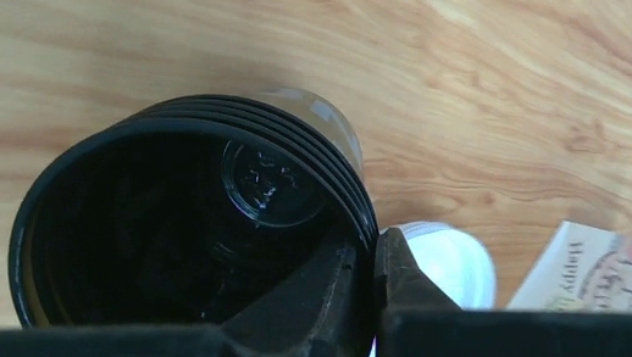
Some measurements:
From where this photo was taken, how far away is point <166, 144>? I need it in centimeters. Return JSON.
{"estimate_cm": 17.7}
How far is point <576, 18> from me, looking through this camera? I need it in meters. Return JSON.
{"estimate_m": 0.363}
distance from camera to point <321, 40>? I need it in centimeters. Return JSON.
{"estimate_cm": 25.6}
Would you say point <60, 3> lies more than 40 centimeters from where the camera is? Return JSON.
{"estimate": false}
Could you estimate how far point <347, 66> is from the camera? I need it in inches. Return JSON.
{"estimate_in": 10.5}
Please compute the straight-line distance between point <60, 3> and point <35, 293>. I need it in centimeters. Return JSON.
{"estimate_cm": 11.0}
